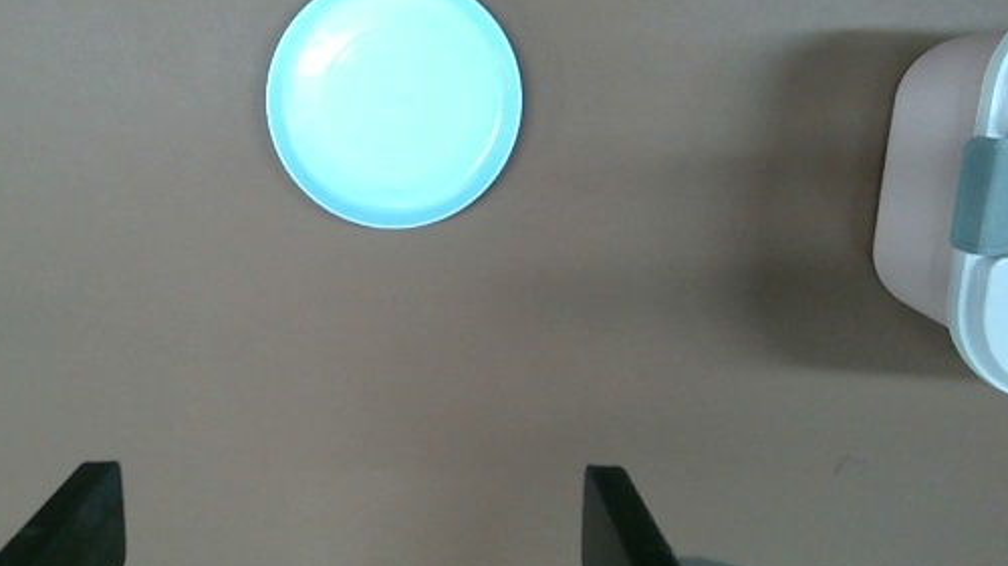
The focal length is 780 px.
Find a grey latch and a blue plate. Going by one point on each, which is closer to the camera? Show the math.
Grey latch: at (998, 196), depth ~ 42.2 cm
Blue plate: at (392, 97), depth ~ 57.7 cm
Comparison: 42.2 < 57.7
Closer to the camera: grey latch
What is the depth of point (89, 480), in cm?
14.0
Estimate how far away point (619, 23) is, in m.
0.569
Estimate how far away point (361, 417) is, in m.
0.623
